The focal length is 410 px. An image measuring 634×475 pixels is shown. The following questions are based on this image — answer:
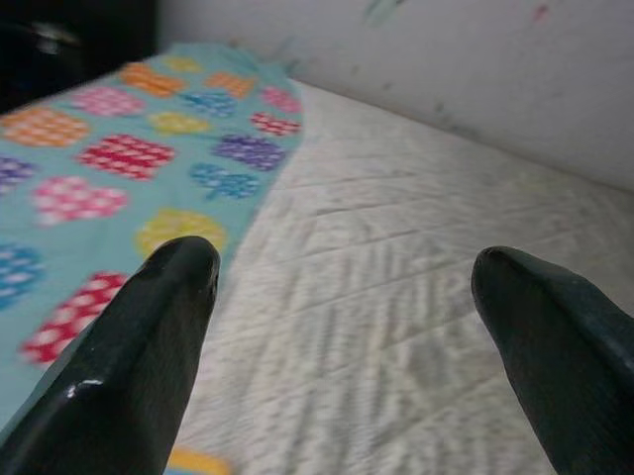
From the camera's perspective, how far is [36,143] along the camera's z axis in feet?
2.213

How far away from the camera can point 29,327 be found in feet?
1.404

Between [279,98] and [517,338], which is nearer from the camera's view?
[517,338]

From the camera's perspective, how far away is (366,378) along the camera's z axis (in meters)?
0.488

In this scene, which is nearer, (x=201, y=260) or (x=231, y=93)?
(x=201, y=260)

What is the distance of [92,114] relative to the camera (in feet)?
2.593

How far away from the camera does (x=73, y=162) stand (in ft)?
2.182

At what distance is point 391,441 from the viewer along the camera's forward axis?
434 mm

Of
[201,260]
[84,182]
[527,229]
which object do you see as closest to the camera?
[201,260]

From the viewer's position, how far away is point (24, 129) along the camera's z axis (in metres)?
0.696

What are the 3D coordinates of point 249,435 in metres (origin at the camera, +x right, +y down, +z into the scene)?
(-0.070, 0.197, 0.401)

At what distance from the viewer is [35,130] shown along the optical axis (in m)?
0.702

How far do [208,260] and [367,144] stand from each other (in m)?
0.998

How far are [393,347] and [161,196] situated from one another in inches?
16.96

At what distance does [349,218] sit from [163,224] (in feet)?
1.071

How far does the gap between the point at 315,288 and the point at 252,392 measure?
7.46 inches

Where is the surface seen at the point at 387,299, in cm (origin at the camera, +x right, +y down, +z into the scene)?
(10.2, 9.2, 60.8)

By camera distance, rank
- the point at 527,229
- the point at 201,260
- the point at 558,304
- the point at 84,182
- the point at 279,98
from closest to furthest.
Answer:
the point at 558,304
the point at 201,260
the point at 84,182
the point at 527,229
the point at 279,98

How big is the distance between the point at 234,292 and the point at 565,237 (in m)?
0.811

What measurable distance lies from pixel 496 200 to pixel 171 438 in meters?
1.050

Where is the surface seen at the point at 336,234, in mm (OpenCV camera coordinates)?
(29, -7, 706)

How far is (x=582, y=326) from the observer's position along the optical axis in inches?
2.52

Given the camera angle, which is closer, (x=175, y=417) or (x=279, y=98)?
(x=175, y=417)
